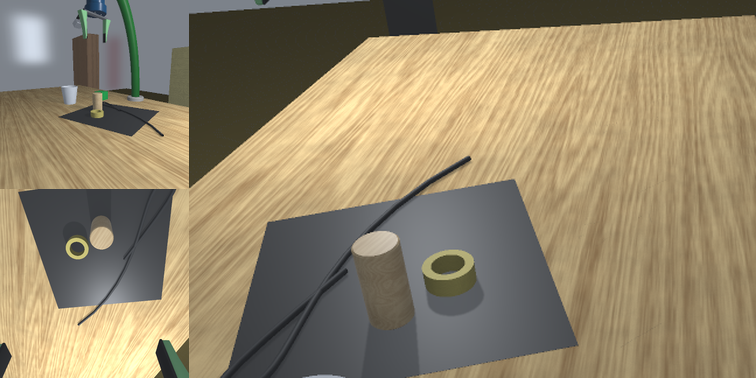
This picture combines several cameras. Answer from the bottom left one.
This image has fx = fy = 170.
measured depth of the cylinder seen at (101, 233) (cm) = 28.0
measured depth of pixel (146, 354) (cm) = 59.9
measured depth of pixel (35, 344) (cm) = 58.0
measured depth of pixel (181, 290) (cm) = 43.8
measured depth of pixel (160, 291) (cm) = 44.0
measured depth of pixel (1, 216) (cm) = 34.4
